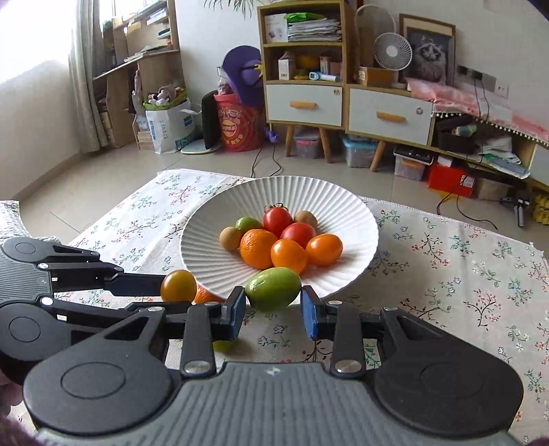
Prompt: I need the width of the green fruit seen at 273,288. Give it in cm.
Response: about 3.0 centimetres

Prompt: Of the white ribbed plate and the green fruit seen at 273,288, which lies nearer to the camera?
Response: the green fruit

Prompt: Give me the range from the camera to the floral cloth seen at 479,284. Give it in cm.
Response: about 22.5 centimetres

